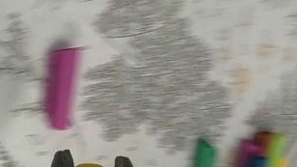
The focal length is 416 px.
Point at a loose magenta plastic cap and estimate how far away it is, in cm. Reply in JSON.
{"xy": [62, 87], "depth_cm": 20.4}
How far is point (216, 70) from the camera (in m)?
0.270
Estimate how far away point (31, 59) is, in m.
0.202
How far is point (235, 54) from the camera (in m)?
0.275
